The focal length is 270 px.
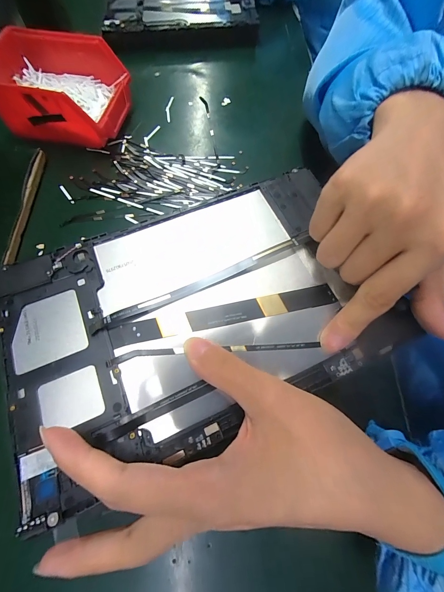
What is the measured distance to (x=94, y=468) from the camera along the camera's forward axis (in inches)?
4.33

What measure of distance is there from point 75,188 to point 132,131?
0.111m

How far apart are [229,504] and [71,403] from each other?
96 millimetres

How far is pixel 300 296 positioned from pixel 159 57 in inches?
17.73

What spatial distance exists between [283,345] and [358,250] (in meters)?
0.069

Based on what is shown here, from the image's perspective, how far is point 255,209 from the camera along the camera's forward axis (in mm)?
202

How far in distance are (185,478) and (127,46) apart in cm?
55.5

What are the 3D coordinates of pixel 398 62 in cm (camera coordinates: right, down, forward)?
(11.0, -14.6, 16.4)

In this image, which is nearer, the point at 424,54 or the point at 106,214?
the point at 424,54

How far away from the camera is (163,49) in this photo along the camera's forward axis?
395 millimetres

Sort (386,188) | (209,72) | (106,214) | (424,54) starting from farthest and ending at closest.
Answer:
1. (209,72)
2. (106,214)
3. (424,54)
4. (386,188)

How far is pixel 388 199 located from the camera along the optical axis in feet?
0.421

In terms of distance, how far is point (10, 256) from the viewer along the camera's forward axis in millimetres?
256

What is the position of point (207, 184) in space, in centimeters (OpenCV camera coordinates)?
(-1.7, -13.1, 30.3)

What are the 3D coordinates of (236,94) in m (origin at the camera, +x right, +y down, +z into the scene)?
(0.021, -0.288, 0.367)

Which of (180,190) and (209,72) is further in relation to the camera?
(209,72)

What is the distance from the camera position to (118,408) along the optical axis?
0.476 feet

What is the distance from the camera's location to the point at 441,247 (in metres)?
0.125

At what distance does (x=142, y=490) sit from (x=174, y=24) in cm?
56.9

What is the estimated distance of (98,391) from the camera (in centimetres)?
15.0

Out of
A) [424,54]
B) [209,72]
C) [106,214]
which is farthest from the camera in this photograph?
[209,72]

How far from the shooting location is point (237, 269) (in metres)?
0.177

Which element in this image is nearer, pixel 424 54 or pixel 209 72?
pixel 424 54
